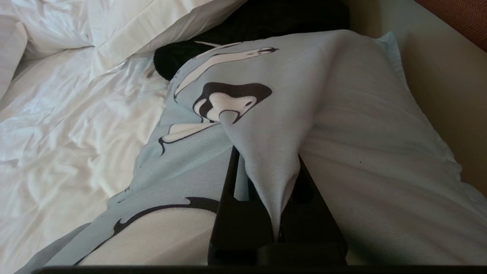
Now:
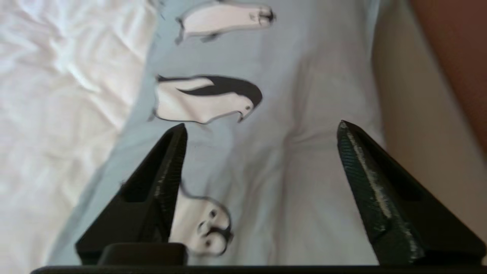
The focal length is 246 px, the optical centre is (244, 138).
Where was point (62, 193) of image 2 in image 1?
out of view
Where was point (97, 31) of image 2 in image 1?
[124, 141]
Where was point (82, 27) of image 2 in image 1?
[112, 142]
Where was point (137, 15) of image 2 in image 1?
[156, 116]
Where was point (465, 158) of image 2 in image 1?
out of view
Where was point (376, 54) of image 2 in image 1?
[412, 77]
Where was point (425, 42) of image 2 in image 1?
[472, 43]
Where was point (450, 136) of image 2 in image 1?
out of view
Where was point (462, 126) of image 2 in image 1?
out of view
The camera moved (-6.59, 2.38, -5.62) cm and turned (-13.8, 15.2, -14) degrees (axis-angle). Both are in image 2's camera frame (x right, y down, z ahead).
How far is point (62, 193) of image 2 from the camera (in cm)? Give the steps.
In image 1: out of view, so can't triangulate
Depth: about 30.7 cm
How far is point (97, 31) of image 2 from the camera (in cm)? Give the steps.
In image 1: (124, 141)
Lens distortion: small
Without the rotation = (124, 141) rotated by (13.8, -15.2, 14) degrees = (32, 29)
Disparity in x = 32 - 97 = -65 px
Pixels from centre = 32 - 244 = -212 px
Depth = (focal length * move right - pixels from centre * move ahead) / disparity = (246 * (-6.59) - (-212) * (-5.62)) / (-65) = (-1621.14 - 1191.44) / (-65) = -2812.58 / (-65) = 43.3 cm
